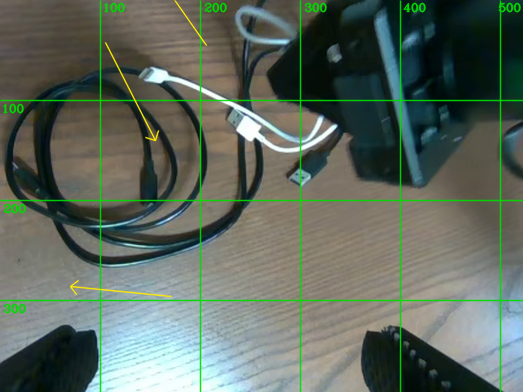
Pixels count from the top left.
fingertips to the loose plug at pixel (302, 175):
9.1 inches
